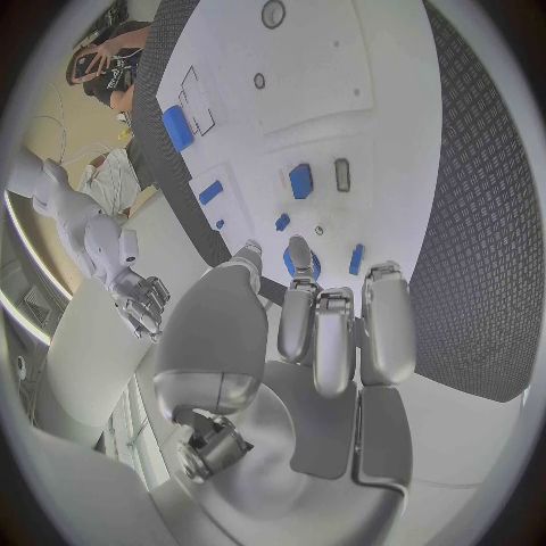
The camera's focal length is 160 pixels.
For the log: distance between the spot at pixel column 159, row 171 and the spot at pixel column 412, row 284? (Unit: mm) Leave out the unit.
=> 639
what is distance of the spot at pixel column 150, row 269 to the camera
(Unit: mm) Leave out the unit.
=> 1167
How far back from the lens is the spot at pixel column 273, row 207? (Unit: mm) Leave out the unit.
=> 197
